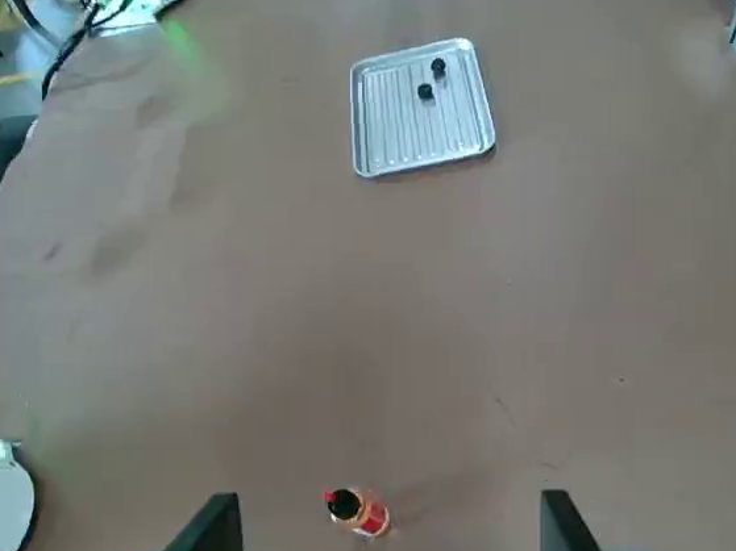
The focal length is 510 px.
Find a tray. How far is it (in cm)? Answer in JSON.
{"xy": [404, 129], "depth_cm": 73.4}
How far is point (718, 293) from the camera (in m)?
0.535
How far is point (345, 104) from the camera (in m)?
0.794
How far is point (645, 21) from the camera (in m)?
0.759
